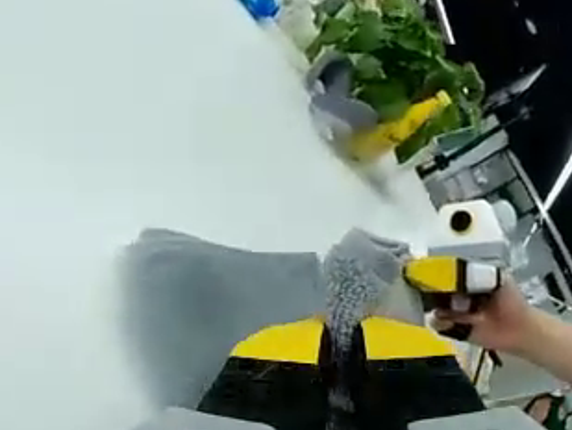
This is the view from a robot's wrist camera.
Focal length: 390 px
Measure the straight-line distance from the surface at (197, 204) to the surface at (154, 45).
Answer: 5.4 in
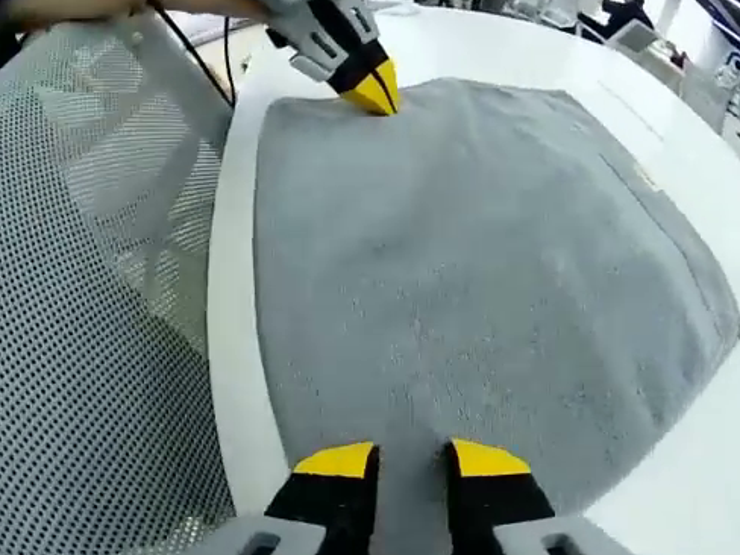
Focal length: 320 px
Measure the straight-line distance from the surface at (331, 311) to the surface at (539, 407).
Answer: 4.3 in
